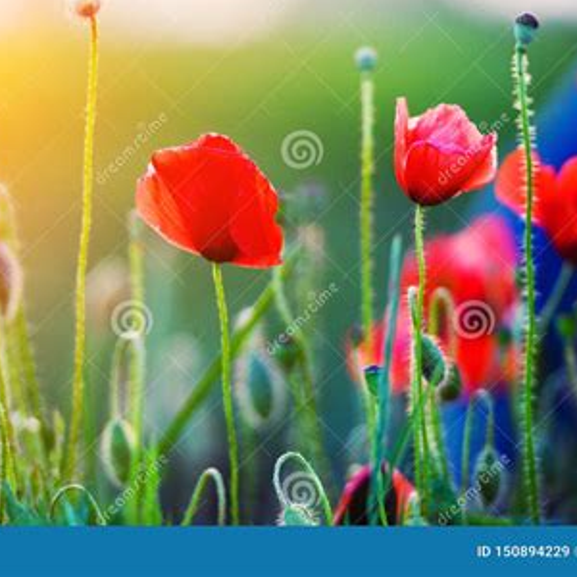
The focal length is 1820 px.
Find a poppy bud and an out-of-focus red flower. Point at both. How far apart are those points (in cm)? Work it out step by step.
Poppy bud: at (6, 277), depth ≈ 62.3 cm
Out-of-focus red flower: at (474, 302), depth ≈ 64.2 cm
Difference in the image plane ≈ 16.3 cm
Depth difference = 64.2 - 62.3 = 1.9 cm
Straight-line distance = √(difference in the image plane² + depth difference²) = √(16.3² + 1.9²) = 16.4 cm
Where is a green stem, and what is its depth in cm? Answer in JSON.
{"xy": [527, 299], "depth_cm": 61.5}
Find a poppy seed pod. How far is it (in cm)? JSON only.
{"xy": [258, 389], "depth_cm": 63.3}
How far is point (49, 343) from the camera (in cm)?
65.5
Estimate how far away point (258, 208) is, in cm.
59.2
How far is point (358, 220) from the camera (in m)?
0.651
